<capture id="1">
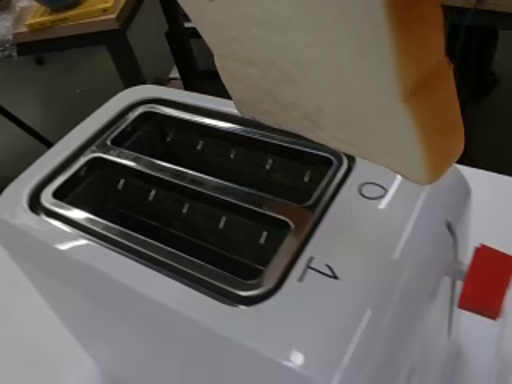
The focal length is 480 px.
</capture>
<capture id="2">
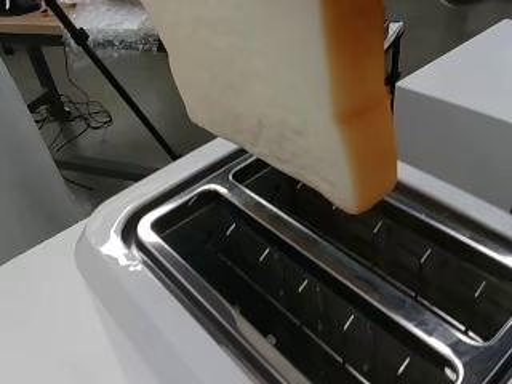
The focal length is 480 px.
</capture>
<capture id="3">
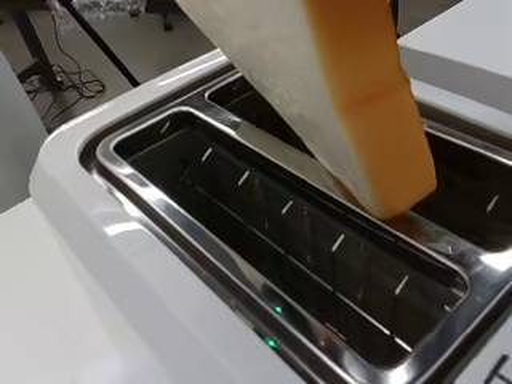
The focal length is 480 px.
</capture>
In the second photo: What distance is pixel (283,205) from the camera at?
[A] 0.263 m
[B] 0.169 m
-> [A]
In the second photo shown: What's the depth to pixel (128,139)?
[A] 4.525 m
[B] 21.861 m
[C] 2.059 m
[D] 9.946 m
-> [C]
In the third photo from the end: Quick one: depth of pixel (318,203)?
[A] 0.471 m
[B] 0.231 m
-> [B]
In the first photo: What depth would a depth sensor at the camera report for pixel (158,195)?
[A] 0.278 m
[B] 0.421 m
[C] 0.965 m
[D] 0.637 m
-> [A]
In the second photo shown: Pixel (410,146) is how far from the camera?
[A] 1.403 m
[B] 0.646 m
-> [A]
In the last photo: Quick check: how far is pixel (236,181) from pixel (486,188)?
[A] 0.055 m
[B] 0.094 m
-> [B]
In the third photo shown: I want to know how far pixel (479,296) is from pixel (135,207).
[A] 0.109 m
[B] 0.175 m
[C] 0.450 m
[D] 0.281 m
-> [A]
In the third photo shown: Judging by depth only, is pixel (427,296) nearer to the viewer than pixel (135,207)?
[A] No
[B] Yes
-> [B]
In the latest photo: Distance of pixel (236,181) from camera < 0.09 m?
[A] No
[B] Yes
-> [A]
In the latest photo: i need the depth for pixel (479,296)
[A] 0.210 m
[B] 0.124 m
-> [B]
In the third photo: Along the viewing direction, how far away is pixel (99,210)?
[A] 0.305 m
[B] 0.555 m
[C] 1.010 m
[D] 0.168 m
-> [D]
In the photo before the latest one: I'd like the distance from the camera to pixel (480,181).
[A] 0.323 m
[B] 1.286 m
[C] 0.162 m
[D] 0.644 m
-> [B]
